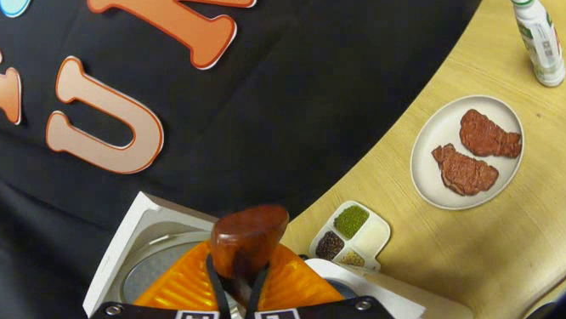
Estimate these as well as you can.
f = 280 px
(1) Is the cream plate located at (426, 182) further away from the camera than the spoon located at (246, 238)?
Solution: yes
(2) Is pixel (401, 279) further away from the camera than pixel (338, 227)?
Solution: no
(3) Is pixel (289, 290) further away from the camera than pixel (356, 208)?
Solution: no
(4) Is pixel (25, 185) further away from the camera than pixel (99, 113)?
Solution: yes
(5) What distance is pixel (339, 131) from the camera at?
Solution: I'd say 601 millimetres.
